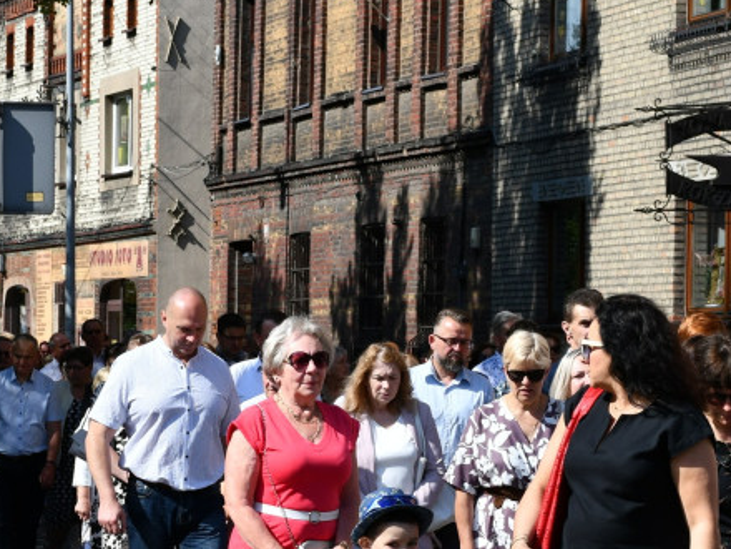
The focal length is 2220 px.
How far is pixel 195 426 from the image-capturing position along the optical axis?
1037 centimetres

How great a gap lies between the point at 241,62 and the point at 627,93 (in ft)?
43.5

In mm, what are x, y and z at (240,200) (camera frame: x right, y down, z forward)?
(-2033, -1202, 35996)

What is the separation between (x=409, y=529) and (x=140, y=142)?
40.3 meters

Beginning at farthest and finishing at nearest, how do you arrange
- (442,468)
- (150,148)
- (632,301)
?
1. (150,148)
2. (442,468)
3. (632,301)

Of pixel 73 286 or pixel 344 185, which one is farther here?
pixel 73 286

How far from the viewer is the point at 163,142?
45290 mm

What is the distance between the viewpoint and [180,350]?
34.6 feet

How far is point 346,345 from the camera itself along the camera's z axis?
103 ft

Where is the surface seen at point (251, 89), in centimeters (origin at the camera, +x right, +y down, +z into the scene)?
(-183, -298, 3570)

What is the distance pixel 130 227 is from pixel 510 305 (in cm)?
2027

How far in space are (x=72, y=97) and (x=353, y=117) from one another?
60.9 ft

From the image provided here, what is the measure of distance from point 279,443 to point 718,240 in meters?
14.9

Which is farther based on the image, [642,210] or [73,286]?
[73,286]

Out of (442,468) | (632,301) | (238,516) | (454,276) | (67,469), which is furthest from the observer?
(454,276)

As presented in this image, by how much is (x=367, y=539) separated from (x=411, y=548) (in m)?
0.15

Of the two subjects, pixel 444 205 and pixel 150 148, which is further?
pixel 150 148

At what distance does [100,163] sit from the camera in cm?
4949

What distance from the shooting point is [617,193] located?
24226mm

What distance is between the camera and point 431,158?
2892 centimetres

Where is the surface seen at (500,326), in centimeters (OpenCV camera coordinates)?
(79, 31, 1307)

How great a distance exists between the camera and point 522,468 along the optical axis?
31.4 ft

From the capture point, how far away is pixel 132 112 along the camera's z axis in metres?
47.7
